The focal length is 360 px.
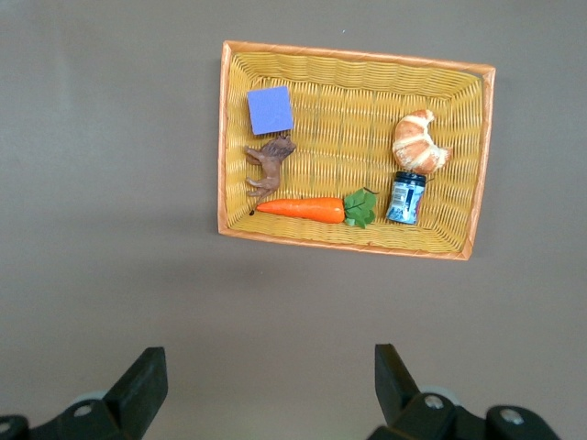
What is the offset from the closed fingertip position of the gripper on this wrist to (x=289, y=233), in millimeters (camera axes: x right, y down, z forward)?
(1, -41, 388)

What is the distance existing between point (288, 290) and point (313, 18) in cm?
44.4

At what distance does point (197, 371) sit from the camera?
642 millimetres

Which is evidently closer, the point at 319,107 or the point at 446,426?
the point at 446,426

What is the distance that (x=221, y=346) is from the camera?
2.081ft

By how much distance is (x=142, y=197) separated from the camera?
1.969ft

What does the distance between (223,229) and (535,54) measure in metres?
0.56

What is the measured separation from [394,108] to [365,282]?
29.3 cm

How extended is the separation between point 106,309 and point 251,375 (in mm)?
285

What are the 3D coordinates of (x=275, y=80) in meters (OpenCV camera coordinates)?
(-0.031, -0.223, 0.558)

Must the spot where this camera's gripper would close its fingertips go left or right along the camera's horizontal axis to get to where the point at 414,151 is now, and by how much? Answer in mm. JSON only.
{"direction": "right", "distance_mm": 190}

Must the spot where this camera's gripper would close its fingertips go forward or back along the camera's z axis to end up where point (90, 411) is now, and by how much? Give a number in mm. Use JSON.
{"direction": "back", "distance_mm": 62}

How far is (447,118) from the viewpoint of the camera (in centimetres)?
56.3

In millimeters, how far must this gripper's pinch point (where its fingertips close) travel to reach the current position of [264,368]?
520

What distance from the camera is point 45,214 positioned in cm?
60.7

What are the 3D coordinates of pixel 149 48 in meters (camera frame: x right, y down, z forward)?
(-0.233, -0.278, 0.565)

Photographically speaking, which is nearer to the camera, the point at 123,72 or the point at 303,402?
the point at 123,72

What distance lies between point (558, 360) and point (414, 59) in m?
0.58

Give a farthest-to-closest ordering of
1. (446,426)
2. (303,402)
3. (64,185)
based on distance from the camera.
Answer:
1. (303,402)
2. (64,185)
3. (446,426)

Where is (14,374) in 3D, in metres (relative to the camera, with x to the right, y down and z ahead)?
(-0.518, 0.282, 0.649)

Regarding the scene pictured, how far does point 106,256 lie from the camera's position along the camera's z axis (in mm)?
616

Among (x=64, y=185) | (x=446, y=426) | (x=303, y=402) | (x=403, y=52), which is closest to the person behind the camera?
(x=446, y=426)

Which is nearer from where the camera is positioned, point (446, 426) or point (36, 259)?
point (446, 426)

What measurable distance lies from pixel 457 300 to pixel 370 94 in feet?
1.24

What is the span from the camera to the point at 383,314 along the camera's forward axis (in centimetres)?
61.9

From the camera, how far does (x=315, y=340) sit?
62.9 centimetres

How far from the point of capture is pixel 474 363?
0.63m
